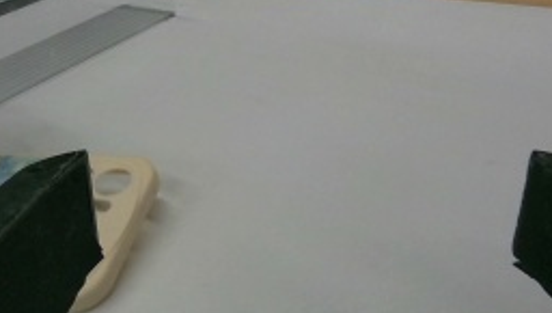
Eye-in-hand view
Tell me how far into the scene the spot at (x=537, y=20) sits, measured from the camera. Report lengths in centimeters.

It's 36.5 cm away.

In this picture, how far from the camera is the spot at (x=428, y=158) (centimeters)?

24.9 cm from the camera.

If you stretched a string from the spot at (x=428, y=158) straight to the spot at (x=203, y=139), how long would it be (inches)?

About 5.2 in.

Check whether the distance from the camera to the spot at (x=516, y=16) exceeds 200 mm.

yes

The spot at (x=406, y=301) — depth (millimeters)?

183 mm from the camera.

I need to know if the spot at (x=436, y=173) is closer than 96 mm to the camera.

no

